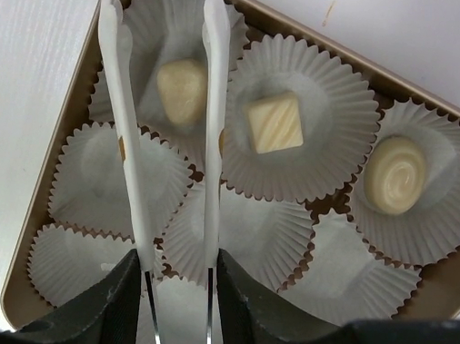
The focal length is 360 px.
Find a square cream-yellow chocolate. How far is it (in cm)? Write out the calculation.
Pixel: (272, 116)
Endpoints: (269, 97), (281, 149)
Apparent size = √((281 - 269)² + (149 - 97)²) = 53 px
True size ≈ 2.5 cm
Distance from the camera = focal length · true size / apparent size = 360 · 2.5 / 53 = 17.0 cm
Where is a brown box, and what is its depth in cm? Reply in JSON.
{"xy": [445, 290], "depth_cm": 15.7}
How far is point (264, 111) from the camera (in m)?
0.17
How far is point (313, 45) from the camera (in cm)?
14.2
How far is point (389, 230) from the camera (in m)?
0.17
